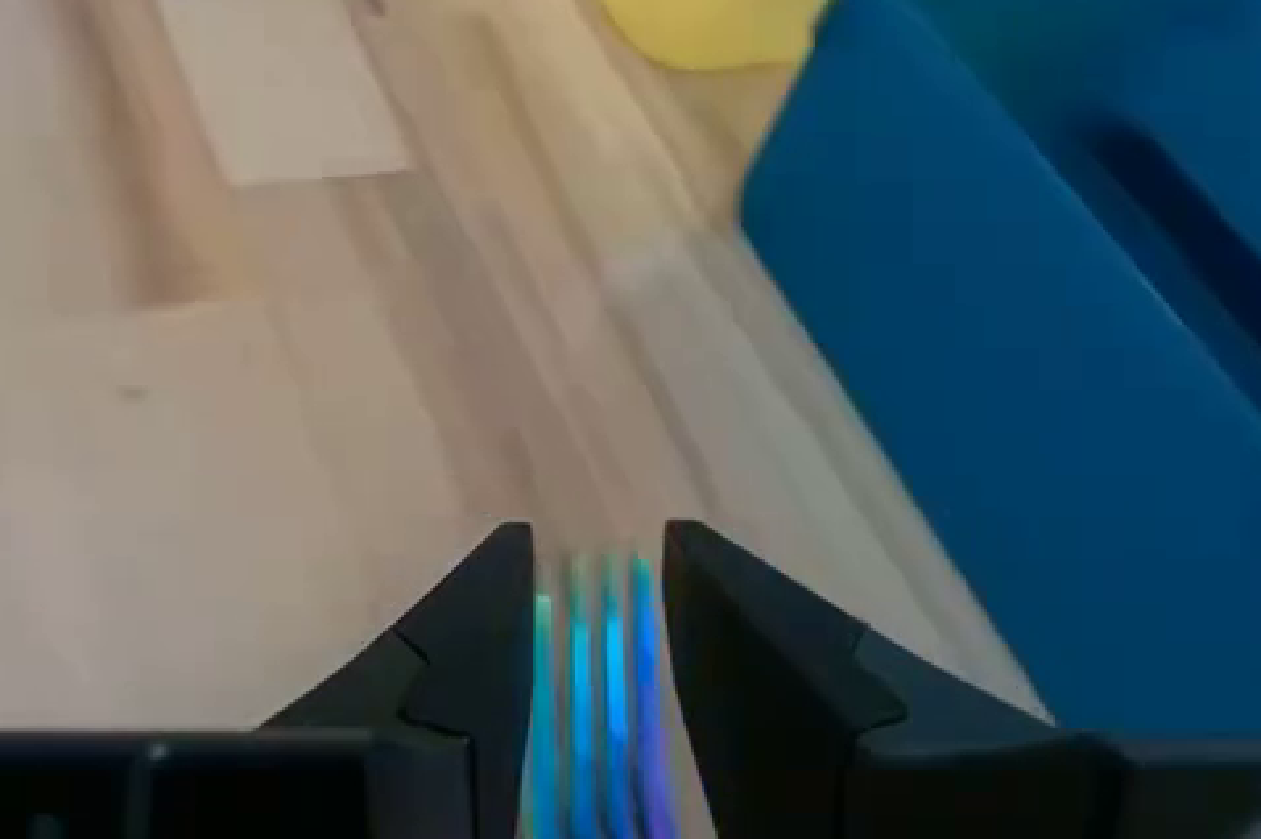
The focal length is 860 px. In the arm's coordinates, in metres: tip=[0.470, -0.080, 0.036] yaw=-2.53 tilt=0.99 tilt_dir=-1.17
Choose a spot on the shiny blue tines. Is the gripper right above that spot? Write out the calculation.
Shiny blue tines: at (602, 618)
Spot straight below the gripper: (512, 648)
Error right in the picture: about 0.016 m
Error up in the picture: about 0.007 m
Picture right, in the arm's axes = (cos(yaw), sin(yaw)) = (cos(-2.53), sin(-2.53)) = (-0.819, -0.574)
Picture up, in the arm's axes = (-sin(yaw), cos(yaw)) = (0.574, -0.819)
Move = error right * picture right + error up * picture up = 0.016 * (-0.819, -0.574) + 0.007 * (0.574, -0.819) = (-0.009, -0.015) m
Target = tip + move = (0.470, -0.080) + (-0.009, -0.015) = (0.461, -0.095) m
Length of the move = sqrt((-0.009)^2 + (-0.015)^2) = 0.017 m
Lined up (within 0.02 m)? 0.017 < 0.02, so yes
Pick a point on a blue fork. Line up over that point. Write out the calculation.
Blue fork: at (602, 679)
Spot straight below the gripper: (512, 648)
Error right in the picture: about 0.014 m
Error up in the picture: about -0.005 m
Picture right, in the arm's axes = (cos(yaw), sin(yaw)) = (cos(-2.53), sin(-2.53)) = (-0.819, -0.574)
Picture up, in the arm's axes = (-sin(yaw), cos(yaw)) = (0.574, -0.819)
Move = error right * picture right + error up * picture up = 0.014 * (-0.819, -0.574) + (-0.005) * (0.574, -0.819) = (-0.014, -0.004) m
Target = tip + move = (0.470, -0.080) + (-0.014, -0.004) = (0.456, -0.084) m
Length of the move = sqrt((-0.014)^2 + (-0.004)^2) = 0.015 m
Lined up already (within 0.02 m)? 0.015 < 0.02, so yes
